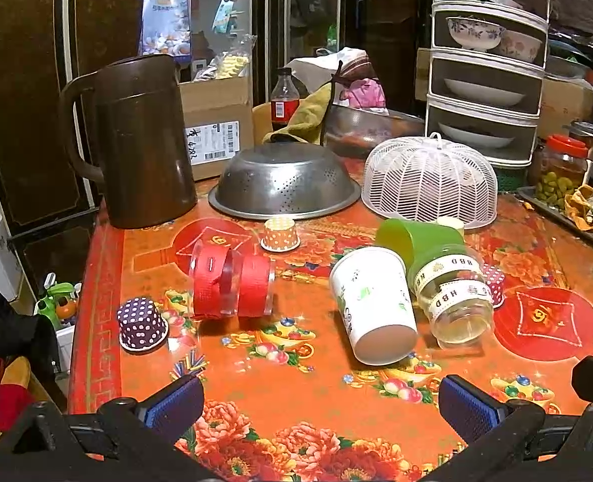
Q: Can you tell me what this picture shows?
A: It shows a cluttered table with a bright orange floral covering, holding cups, ribbon, small dotted cupcake liners, a metal colander, a white mesh dome and a dark pitcher, with gripper jaws in the foreground.
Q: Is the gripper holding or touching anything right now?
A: No, its jaws are open and there is nothing between them.
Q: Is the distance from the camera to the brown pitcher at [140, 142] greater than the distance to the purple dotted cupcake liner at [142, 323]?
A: Yes.
